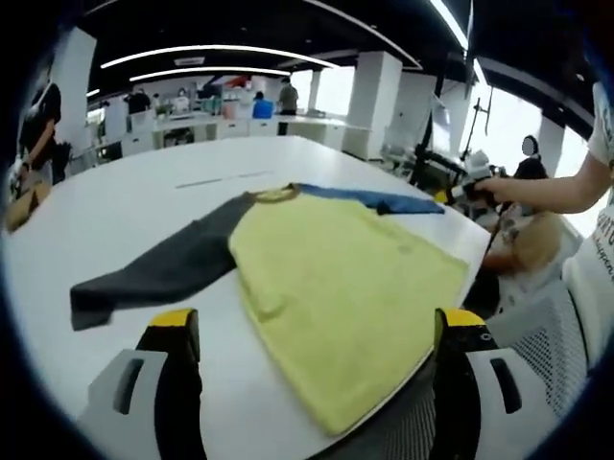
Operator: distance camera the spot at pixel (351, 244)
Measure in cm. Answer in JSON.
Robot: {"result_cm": 33.4}
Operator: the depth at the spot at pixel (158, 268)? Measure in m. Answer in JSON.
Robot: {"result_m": 0.214}
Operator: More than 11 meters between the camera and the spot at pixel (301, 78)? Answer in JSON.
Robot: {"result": false}
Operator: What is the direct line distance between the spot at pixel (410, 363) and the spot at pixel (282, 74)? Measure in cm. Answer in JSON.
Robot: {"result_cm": 709.4}
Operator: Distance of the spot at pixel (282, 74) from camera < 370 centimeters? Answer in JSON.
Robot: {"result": false}
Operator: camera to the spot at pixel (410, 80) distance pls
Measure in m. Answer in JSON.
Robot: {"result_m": 3.455}
